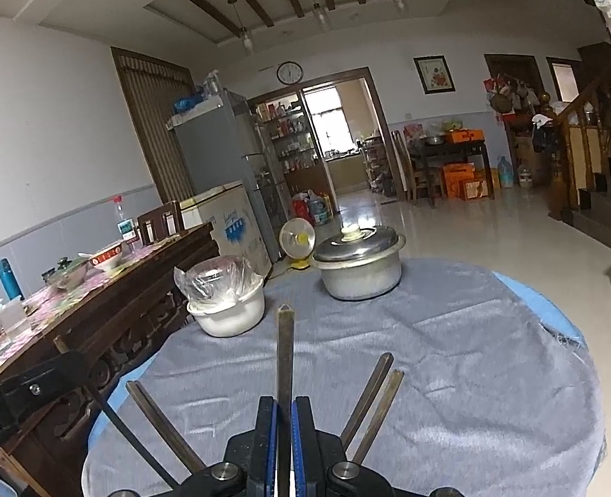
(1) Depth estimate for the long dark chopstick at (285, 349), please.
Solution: approximately 0.13 meters
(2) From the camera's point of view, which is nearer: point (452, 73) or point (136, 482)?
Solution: point (136, 482)
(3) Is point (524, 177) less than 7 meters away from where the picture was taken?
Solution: yes
